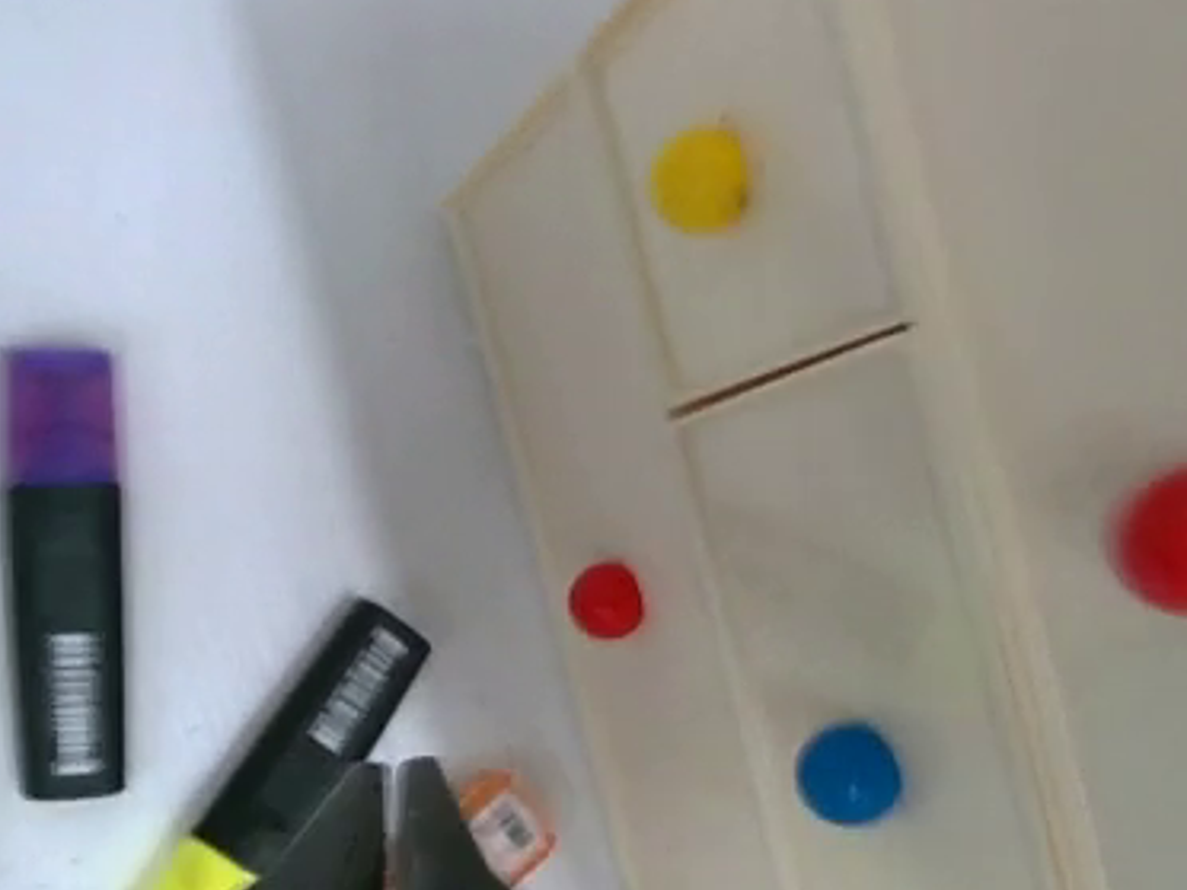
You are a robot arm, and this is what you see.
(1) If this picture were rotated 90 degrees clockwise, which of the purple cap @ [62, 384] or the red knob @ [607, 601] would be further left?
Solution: the red knob
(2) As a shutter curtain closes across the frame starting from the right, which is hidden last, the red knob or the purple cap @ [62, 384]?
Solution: the purple cap
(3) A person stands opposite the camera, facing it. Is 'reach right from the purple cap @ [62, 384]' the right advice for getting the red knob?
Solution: no
